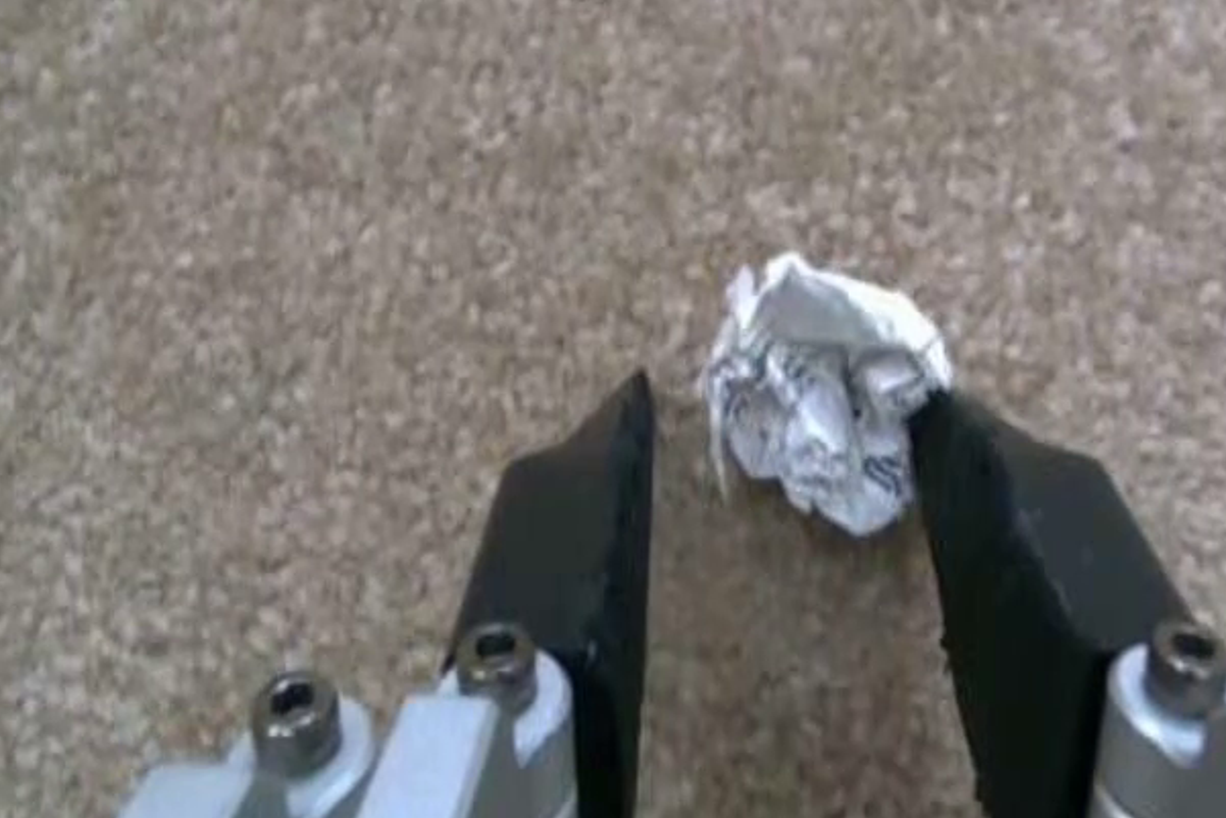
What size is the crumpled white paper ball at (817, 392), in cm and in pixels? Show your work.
True size ~ 2.8 cm
Opposite edges: (709, 356), (908, 423)
Apparent size = sqrt((908 - 709)**2 + (423 - 356)**2) = 210 px
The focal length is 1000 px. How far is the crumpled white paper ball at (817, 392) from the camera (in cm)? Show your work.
Depth = focal length * true size / apparent size = 1000 * 2.8 / 210 = 13.3 cm
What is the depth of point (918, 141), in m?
0.156
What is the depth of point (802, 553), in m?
0.140
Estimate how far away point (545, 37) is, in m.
0.156
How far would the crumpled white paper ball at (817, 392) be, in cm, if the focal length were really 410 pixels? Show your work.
Depth = focal length * true size / apparent size = 410 * 2.8 / 210 = 5.5 cm
